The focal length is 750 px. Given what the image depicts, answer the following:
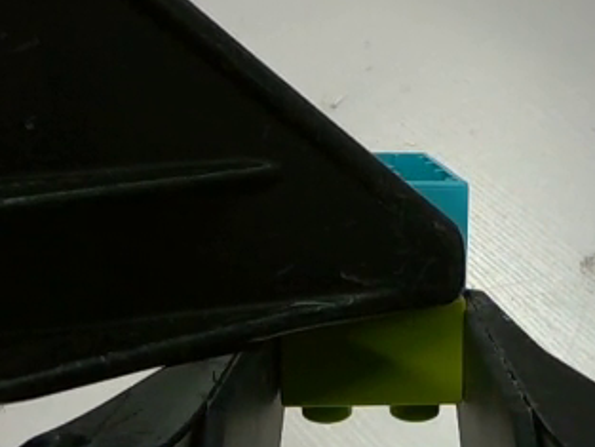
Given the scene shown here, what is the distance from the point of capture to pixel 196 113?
0.329 feet

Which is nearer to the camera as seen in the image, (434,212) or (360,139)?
(434,212)

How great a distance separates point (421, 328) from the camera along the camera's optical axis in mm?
126

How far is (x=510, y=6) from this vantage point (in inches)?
19.06

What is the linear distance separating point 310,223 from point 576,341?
32.5 cm

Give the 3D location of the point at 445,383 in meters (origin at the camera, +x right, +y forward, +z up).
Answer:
(0.026, 0.127, -0.027)

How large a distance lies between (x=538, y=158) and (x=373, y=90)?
11.7 centimetres

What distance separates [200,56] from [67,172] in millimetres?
22

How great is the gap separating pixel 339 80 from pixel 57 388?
41.6cm

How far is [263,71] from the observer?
0.330ft

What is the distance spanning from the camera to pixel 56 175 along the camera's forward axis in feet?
0.32

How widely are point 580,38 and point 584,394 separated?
424 millimetres

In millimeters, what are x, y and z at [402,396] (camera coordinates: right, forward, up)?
(18, 128, -30)

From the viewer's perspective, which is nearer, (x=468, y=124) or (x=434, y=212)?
(x=434, y=212)

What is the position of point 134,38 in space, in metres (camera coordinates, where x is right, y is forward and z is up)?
(-0.020, 0.096, 0.023)

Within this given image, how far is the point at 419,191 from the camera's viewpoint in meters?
0.12

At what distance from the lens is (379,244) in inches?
4.28

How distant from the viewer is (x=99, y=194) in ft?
0.32

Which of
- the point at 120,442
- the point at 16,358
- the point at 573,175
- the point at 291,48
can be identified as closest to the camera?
the point at 120,442

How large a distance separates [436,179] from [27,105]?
66 millimetres

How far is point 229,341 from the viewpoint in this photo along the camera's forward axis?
106mm

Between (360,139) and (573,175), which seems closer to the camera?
(573,175)

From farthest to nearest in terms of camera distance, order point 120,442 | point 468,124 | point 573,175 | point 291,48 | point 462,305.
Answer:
1. point 291,48
2. point 468,124
3. point 573,175
4. point 462,305
5. point 120,442
